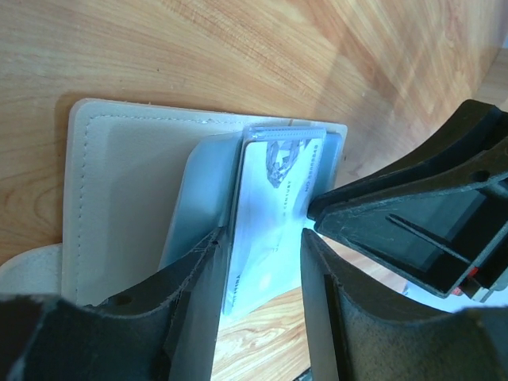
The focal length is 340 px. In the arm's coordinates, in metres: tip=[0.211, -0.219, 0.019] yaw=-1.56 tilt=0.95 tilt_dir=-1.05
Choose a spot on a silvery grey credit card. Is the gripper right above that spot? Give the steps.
Silvery grey credit card: pixel (272, 205)
Going straight down, the gripper lands at: (247, 227)
Error right in the image ≈ 0.017 m
Error up in the image ≈ 0.004 m
Image right, in the arm's axes = (cos(yaw), sin(yaw)) = (cos(-1.56), sin(-1.56)) = (0.011, -1.000)
Image up, in the arm's axes = (-sin(yaw), cos(yaw)) = (1.000, 0.011)
Move = error right × image right + error up × image up = 0.017 × (0.011, -1.000) + 0.004 × (1.000, 0.011) = (0.004, -0.017) m
Goal = tip + move = (0.211, -0.219) + (0.004, -0.017) = (0.215, -0.236) m
Length of the move = √(0.004² + (-0.017)²) = 0.017 m
Lined up (within 0.02 m)? 0.017 < 0.02, so yes
